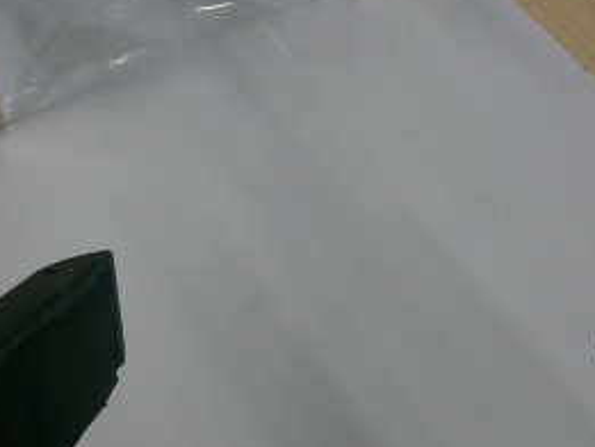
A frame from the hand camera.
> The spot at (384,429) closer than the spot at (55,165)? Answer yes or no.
yes
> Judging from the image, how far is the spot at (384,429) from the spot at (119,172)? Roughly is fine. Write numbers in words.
one hundred seventy-six millimetres
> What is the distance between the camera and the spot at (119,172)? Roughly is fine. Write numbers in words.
two hundred fifty-two millimetres
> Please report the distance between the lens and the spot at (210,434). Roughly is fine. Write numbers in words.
two hundred four millimetres
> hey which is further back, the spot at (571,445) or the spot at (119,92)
the spot at (119,92)
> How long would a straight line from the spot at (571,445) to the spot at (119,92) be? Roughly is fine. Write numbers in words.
two hundred eighty-five millimetres
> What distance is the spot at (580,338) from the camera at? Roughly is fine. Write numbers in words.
two hundred thirty-nine millimetres
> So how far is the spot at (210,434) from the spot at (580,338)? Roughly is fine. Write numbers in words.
one hundred eighty-three millimetres
